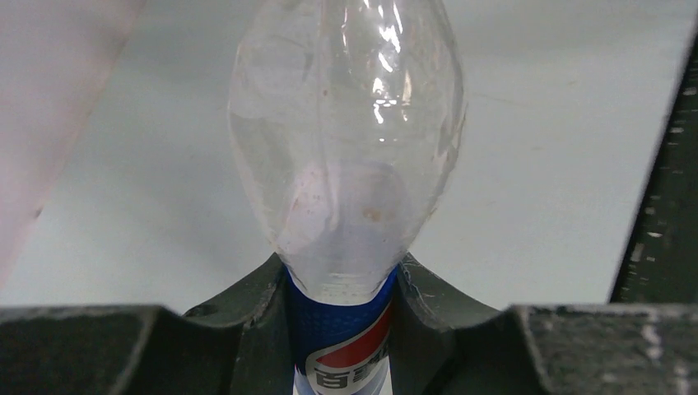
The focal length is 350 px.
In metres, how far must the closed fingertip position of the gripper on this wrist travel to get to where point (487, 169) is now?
0.21

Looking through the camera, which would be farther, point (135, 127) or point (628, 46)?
point (135, 127)

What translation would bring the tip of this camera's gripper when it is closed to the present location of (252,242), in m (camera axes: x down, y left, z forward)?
(0.030, 0.105, 0.235)

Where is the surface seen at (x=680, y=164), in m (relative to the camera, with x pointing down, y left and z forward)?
(-0.025, -0.245, 0.262)

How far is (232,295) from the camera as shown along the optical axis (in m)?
0.08

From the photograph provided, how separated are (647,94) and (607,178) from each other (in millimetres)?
77

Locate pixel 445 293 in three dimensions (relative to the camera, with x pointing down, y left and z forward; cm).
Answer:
(2.3, -2.2, 8.4)

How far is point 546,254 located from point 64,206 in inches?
24.92

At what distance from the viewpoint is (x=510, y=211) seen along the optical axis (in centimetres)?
29.8

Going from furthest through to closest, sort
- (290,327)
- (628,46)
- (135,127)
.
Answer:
(135,127) > (628,46) > (290,327)

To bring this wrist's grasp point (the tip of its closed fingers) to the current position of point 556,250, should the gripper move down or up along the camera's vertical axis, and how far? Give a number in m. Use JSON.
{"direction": "down", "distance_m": 0.024}

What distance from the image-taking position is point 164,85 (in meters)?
0.51

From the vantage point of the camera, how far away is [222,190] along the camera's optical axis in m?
0.42

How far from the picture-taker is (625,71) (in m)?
0.29

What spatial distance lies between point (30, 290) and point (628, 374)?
687mm

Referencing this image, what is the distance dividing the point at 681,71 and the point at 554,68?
89 mm

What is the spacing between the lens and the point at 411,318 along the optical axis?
67mm

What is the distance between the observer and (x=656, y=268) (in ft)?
0.82

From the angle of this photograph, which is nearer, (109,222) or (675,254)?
(675,254)

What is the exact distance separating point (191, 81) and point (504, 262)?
0.45 metres

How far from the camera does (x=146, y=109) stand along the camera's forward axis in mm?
506

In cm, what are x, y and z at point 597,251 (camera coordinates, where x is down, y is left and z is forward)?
(4.1, -18.9, 26.9)

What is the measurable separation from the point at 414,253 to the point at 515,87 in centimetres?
17.9

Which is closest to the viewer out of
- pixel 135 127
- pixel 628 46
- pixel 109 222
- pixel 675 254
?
pixel 675 254

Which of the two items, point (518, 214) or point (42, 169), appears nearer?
point (518, 214)

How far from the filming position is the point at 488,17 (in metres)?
0.35

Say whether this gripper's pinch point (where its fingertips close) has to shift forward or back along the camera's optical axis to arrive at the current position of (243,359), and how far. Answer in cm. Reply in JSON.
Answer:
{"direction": "back", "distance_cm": 9.5}
